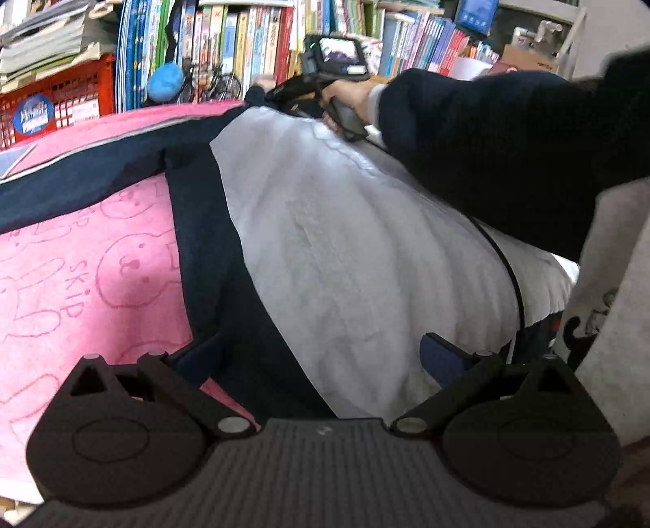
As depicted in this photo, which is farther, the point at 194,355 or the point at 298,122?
the point at 298,122

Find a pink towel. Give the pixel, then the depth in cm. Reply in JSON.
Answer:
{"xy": [81, 284], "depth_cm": 15.3}

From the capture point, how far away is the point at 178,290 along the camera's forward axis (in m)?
0.167

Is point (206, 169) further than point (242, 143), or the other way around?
point (242, 143)

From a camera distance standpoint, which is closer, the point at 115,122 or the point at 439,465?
the point at 439,465

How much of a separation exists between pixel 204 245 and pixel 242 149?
16.8 cm

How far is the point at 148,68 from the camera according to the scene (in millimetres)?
408

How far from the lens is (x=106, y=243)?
7.30 inches

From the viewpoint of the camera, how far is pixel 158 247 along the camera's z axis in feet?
0.628

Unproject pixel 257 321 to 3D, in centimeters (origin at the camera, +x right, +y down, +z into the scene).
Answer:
(-3.4, 2.8, 14.9)

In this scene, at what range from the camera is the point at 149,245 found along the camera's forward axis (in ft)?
0.631

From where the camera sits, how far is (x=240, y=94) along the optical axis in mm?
558

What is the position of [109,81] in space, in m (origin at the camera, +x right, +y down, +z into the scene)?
(-0.385, -0.328, 0.366)

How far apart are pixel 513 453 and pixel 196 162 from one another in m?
0.298

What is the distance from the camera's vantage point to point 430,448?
0.168 feet

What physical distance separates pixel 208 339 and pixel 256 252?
0.073 m

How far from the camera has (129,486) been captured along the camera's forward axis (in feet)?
0.114

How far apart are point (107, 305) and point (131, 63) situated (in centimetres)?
50.7

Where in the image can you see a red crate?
(61,102)
